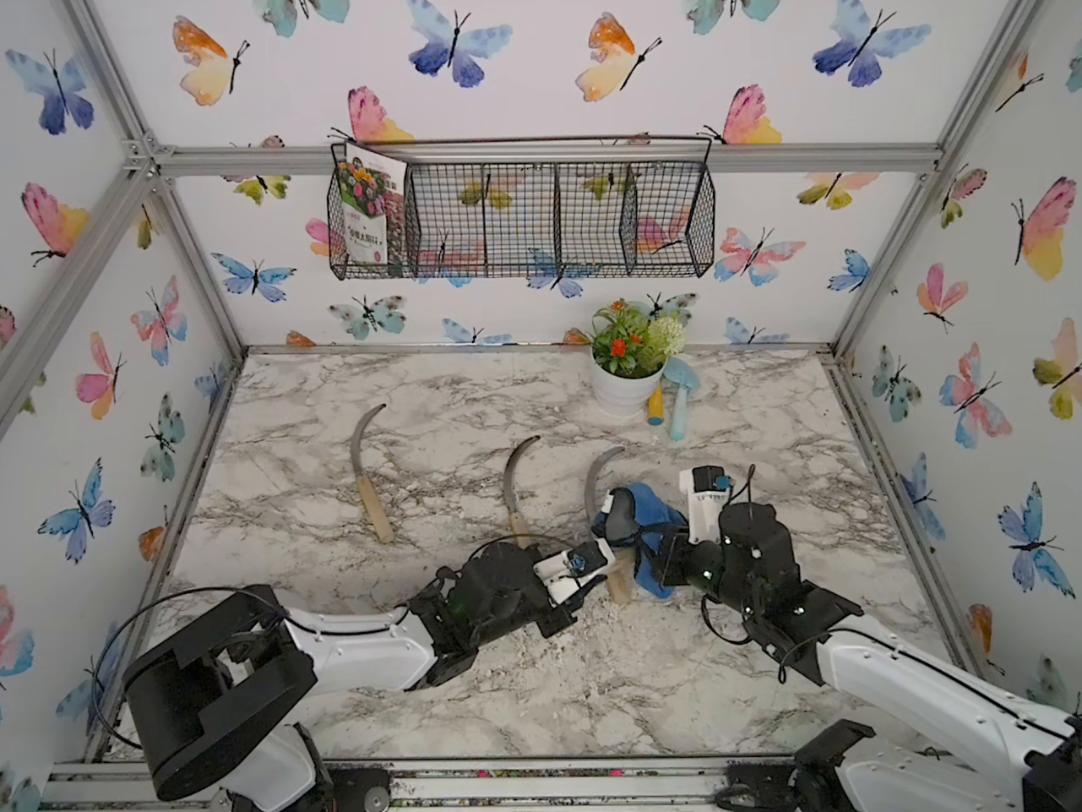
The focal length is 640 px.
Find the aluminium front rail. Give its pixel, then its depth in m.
(95, 803), 0.760 m
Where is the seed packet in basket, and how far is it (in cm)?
(367, 182), 89.4 cm
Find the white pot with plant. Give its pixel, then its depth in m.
(630, 352), 1.027 m
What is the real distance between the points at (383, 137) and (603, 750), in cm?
90.3
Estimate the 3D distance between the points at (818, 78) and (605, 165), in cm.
31.0
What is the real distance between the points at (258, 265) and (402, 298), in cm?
25.8
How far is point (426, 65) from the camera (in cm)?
87.8
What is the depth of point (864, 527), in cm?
98.9
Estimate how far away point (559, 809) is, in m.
0.757
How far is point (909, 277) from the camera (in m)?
1.072
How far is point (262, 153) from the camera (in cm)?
95.2
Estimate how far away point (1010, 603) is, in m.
0.859
